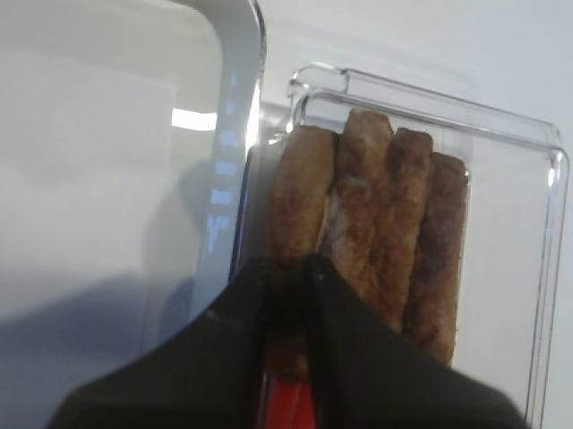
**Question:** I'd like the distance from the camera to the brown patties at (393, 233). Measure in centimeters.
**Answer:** 13.6 cm

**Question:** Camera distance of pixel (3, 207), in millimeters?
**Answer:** 158 mm

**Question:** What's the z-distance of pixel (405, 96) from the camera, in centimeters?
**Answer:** 22.6 cm

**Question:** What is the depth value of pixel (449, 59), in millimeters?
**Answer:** 237 mm

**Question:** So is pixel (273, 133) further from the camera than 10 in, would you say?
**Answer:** no

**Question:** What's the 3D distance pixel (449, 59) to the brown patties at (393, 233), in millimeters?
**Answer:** 144 mm

